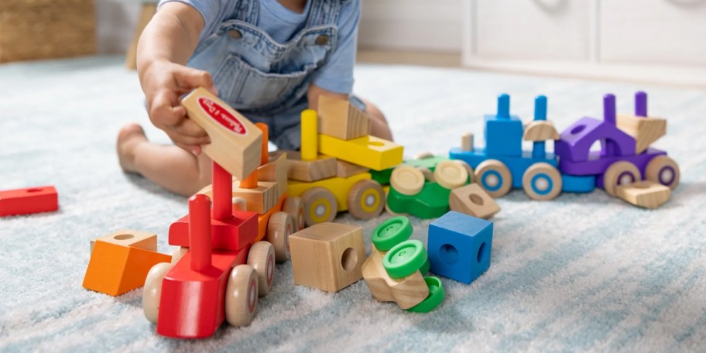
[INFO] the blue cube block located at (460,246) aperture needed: 4.0 cm
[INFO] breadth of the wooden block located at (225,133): 2.9 cm
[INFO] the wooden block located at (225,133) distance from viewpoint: 58.7 cm
